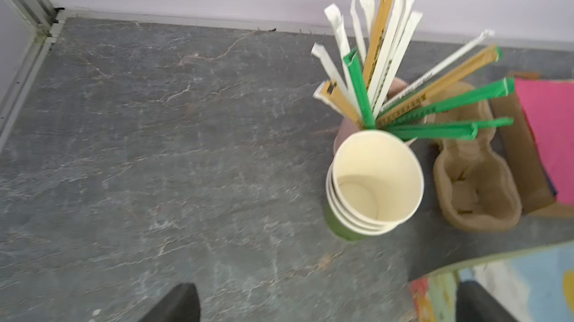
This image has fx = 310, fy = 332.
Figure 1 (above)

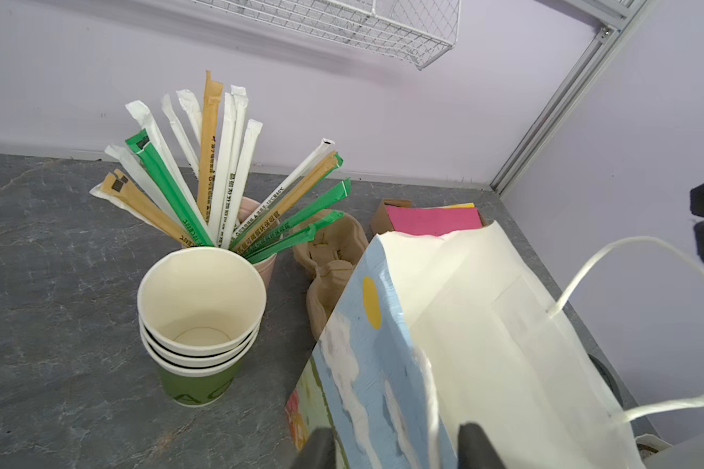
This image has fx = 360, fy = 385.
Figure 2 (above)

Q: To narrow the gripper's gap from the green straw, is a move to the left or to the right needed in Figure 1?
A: right
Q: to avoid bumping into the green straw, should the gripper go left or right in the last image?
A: right
